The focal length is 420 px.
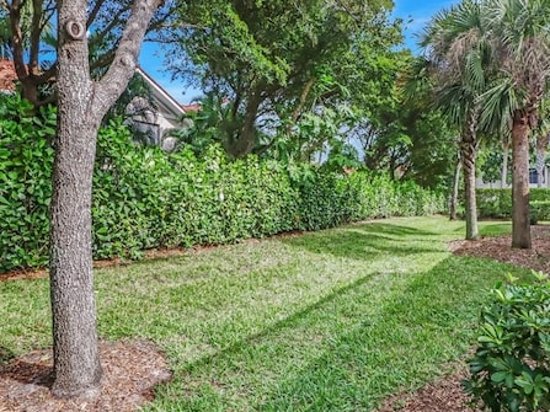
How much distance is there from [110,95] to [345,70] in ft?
35.8

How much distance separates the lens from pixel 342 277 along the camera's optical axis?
638cm

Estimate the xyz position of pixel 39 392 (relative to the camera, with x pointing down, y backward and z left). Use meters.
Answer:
(1.22, -2.81, 1.53)

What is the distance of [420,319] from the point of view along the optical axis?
14.5 feet

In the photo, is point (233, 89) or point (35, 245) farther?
point (233, 89)

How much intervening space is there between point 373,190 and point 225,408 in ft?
45.5

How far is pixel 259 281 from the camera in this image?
5.96 metres

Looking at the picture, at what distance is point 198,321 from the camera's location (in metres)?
4.28

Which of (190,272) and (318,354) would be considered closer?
(318,354)

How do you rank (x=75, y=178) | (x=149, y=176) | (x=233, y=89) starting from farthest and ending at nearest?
(x=233, y=89)
(x=149, y=176)
(x=75, y=178)

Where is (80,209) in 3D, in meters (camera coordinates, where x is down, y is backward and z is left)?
(0.02, -2.83, 1.28)

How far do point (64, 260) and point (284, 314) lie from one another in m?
2.50

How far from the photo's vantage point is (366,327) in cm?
417

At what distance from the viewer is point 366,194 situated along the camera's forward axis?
15008mm

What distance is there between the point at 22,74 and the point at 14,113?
133 inches

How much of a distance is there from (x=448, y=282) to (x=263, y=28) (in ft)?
25.9

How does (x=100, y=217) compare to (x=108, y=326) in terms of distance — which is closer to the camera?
(x=108, y=326)

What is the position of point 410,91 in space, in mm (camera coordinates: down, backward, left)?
(-3050, -10926, -3615)

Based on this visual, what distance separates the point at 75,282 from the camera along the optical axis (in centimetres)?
279

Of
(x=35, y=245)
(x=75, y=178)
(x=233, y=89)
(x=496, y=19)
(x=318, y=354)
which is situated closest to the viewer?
(x=75, y=178)

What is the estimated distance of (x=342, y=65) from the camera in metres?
12.4

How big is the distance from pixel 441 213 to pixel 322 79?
48.1 feet

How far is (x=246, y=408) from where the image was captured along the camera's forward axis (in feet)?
8.93
